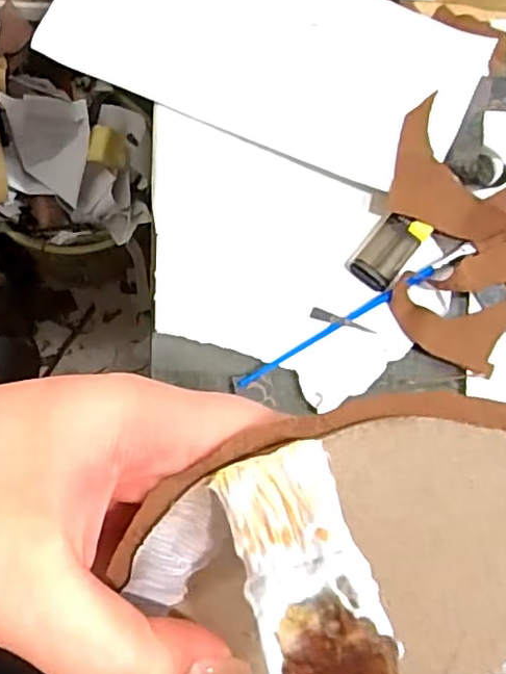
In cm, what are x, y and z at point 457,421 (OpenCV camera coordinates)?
(4.2, 1.8, 14.8)

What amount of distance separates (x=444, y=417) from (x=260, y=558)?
51 millimetres

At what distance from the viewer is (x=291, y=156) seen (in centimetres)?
37.0

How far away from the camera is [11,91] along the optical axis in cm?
71.5

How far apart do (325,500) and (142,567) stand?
56mm

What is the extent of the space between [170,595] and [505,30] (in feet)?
1.326

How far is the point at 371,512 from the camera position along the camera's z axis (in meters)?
0.154

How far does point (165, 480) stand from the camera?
158 millimetres

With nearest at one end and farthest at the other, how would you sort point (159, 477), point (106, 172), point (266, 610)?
point (266, 610)
point (159, 477)
point (106, 172)

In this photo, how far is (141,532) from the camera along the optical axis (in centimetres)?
16.4

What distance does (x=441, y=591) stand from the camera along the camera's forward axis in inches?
6.16

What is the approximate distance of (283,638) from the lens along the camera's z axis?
5.27 inches

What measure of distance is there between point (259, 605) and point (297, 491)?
2.5 centimetres

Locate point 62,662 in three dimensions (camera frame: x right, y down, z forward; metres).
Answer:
(-0.044, 0.074, 0.140)

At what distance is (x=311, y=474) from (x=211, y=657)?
0.056 metres

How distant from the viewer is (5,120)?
715 millimetres

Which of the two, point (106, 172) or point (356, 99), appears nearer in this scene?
point (356, 99)

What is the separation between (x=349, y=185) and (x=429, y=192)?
0.043 m

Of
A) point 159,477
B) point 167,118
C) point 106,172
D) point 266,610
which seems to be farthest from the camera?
point 106,172

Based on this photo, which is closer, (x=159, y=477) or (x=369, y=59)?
(x=159, y=477)

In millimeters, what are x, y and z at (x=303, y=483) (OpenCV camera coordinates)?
(10, 33, 146)

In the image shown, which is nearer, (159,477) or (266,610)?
(266,610)

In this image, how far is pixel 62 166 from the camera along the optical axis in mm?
790
